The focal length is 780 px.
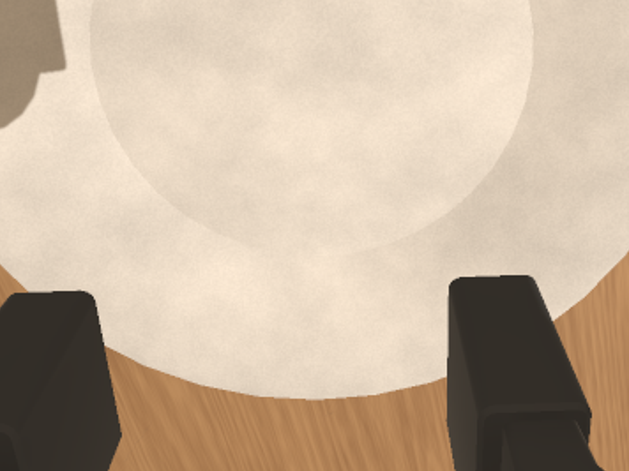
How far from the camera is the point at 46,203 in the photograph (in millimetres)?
255

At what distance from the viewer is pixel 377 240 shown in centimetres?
26.9

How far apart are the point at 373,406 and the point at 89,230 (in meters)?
0.128

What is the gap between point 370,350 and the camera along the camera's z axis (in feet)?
0.912

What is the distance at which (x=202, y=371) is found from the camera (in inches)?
10.98

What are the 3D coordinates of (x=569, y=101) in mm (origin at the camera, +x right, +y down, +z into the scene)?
(80, -42, 240)

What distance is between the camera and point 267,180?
0.259m

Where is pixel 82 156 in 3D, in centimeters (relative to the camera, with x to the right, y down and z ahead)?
(-7.3, -2.5, 25.2)

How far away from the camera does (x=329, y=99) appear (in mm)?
246

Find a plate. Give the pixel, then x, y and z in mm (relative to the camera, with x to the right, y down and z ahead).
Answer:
(301,46), at (-4, -58, 238)

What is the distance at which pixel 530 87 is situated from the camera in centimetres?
24.2

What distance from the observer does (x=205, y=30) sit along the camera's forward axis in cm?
23.6
